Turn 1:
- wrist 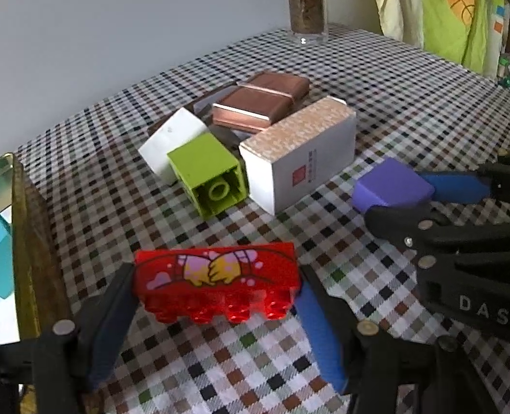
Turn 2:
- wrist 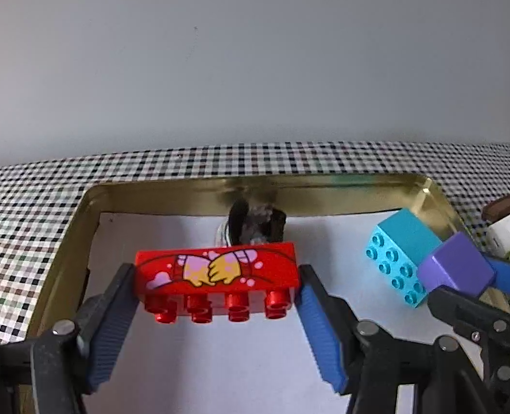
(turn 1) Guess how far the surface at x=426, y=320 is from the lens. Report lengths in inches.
4.6
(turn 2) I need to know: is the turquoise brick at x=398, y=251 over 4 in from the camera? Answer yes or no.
Yes
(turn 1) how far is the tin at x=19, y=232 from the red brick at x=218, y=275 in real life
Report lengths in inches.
4.1
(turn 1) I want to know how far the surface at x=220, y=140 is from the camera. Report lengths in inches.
7.3
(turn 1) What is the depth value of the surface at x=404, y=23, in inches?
17.8
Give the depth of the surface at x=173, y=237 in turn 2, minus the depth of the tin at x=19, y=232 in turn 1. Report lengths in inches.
4.1
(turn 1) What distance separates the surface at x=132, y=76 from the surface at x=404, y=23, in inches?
20.5
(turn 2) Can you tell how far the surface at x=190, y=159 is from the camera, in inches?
12.3
